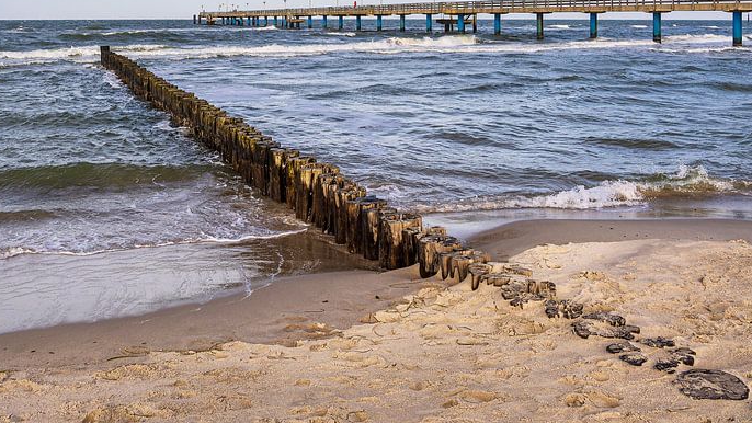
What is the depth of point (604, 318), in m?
5.676
